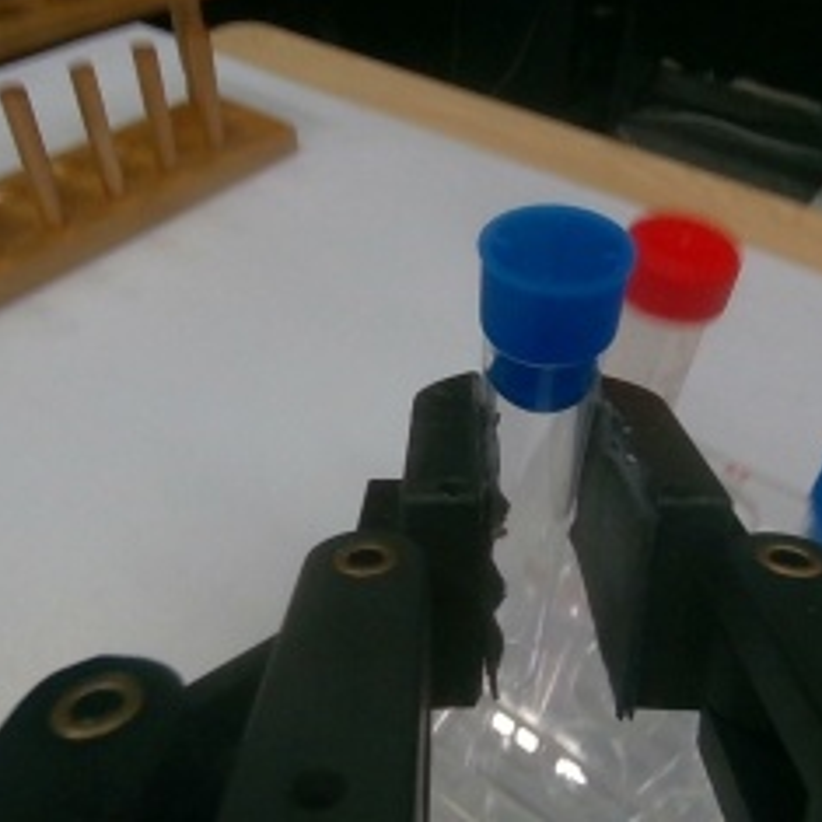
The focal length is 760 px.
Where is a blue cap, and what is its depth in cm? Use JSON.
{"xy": [554, 250], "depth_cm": 6.6}
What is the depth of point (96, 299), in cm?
31.1
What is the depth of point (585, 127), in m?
1.675
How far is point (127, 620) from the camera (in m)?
0.211
